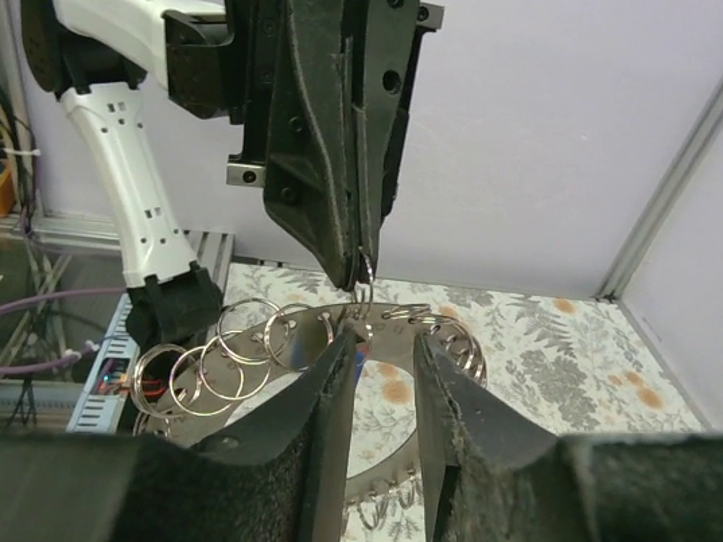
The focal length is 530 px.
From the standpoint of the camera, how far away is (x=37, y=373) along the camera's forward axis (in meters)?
0.602

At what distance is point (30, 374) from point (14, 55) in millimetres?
398

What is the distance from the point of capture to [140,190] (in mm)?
524

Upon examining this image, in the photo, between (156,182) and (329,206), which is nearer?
(329,206)

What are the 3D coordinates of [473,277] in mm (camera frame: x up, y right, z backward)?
(-13, 212, -988)

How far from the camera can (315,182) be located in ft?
0.660

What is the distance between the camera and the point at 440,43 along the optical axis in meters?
0.733

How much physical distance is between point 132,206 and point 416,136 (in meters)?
0.448

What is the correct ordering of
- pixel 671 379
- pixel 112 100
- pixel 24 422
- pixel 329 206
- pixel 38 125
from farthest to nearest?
pixel 671 379, pixel 38 125, pixel 24 422, pixel 112 100, pixel 329 206

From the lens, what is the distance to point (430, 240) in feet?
3.056

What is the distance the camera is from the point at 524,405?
0.708 m

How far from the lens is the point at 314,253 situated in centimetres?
19.6

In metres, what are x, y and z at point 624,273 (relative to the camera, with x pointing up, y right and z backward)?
(-0.005, 0.504, -0.984)

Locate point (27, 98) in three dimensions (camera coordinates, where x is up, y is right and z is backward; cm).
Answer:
(23.2, -44.9, -72.8)

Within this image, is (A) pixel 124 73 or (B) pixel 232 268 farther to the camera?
(B) pixel 232 268

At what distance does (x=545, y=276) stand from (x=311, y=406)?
3.221 feet

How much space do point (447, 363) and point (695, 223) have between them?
35.70 inches

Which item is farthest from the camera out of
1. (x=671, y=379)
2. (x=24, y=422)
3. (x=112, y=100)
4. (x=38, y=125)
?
(x=671, y=379)

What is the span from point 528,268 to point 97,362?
0.728 meters

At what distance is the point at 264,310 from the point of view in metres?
0.762

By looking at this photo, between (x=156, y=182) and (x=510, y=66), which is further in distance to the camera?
(x=510, y=66)

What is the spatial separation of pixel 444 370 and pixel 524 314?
0.812 metres

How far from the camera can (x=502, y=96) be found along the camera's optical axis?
784 mm
